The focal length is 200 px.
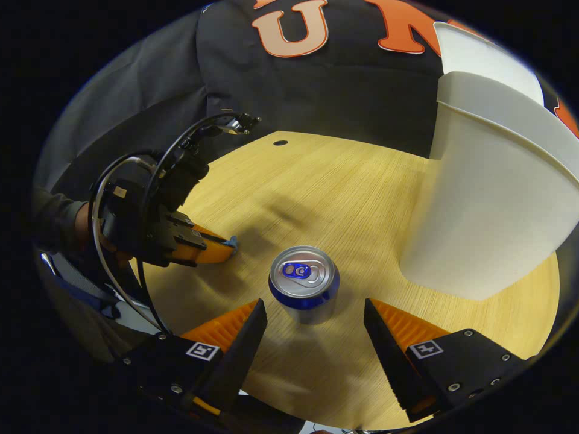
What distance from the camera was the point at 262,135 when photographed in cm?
66.7

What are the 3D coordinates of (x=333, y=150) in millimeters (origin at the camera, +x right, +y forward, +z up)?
(121, 515, 216)

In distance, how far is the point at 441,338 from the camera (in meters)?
0.06

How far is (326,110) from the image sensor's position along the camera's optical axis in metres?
0.55

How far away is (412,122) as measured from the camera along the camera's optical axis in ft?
1.36

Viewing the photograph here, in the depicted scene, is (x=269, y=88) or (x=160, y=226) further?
(x=269, y=88)

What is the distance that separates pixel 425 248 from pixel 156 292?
41.1 cm

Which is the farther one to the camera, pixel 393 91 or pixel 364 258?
pixel 393 91

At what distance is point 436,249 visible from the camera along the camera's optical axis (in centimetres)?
16.2

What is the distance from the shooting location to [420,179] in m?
0.38

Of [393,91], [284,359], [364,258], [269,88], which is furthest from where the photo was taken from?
[269,88]

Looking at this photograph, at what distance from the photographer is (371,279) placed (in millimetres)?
232

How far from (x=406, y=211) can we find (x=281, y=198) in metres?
0.24

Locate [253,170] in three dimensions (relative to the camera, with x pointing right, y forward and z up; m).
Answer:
(-0.096, 0.484, 0.135)

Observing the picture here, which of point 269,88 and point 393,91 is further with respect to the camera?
point 269,88

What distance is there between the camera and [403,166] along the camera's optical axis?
0.43 metres

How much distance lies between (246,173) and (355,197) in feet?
0.92

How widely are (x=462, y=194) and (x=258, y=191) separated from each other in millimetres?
369

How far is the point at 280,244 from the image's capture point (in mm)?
301

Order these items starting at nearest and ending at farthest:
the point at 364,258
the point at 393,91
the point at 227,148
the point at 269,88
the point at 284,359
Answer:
the point at 284,359
the point at 364,258
the point at 393,91
the point at 269,88
the point at 227,148

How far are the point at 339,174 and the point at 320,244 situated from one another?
217 mm

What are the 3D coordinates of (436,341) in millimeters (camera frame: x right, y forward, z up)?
(71, 55, -71)

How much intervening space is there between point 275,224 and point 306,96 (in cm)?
51.0
